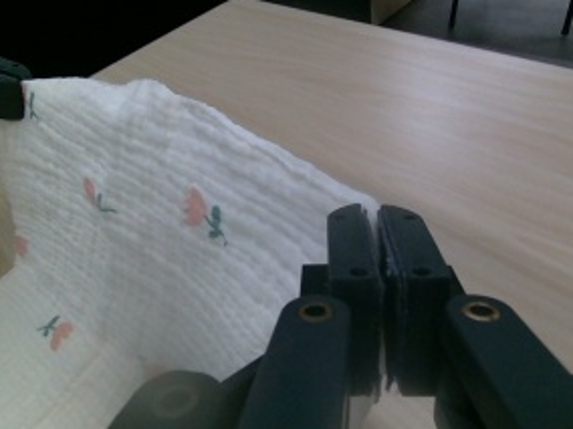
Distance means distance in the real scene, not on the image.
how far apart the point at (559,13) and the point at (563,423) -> Somewhere around 198.7 centimeters.
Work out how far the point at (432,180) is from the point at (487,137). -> That's roughly 5.6 centimeters.
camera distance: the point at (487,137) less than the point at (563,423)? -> No
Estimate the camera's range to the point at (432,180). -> I'd say 28.3 centimeters.
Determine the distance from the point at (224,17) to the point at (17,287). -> The distance is about 42.2 centimeters.
